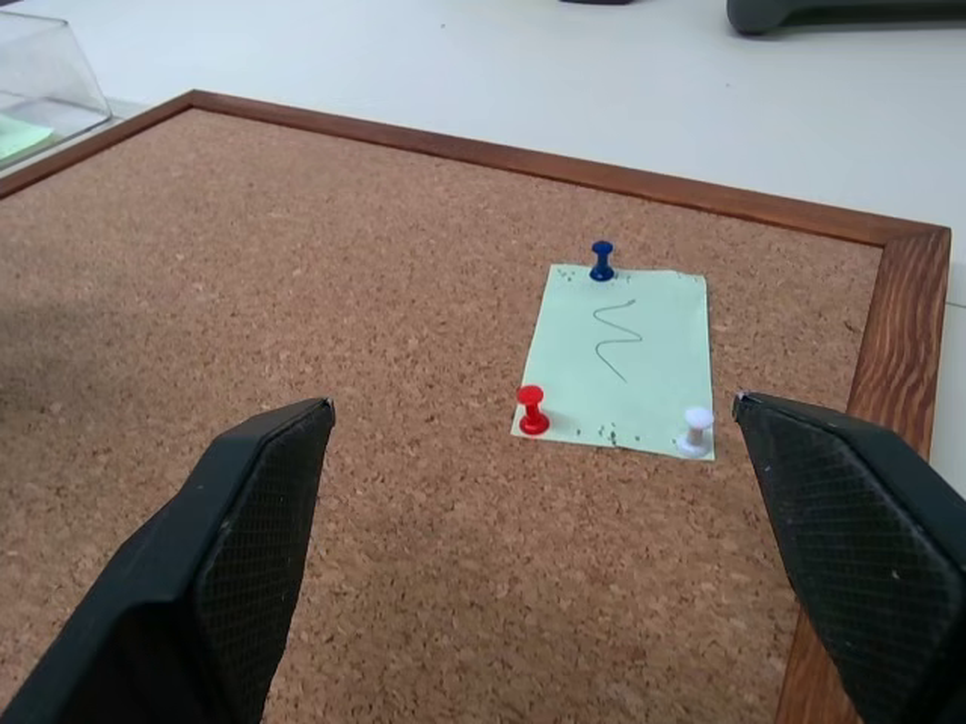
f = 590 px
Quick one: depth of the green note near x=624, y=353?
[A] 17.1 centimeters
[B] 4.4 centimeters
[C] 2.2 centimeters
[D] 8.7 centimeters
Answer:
A
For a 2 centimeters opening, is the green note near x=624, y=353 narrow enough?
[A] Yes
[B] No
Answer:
B
